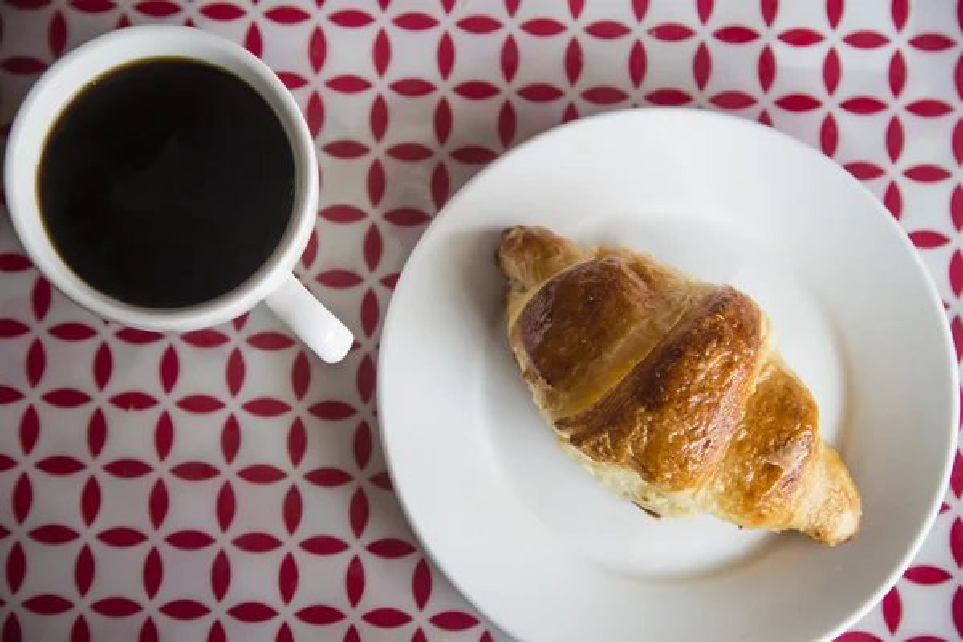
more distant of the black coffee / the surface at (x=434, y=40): the surface at (x=434, y=40)
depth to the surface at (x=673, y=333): 381 millimeters
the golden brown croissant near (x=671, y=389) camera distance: 370 millimeters
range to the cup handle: 361 millimeters
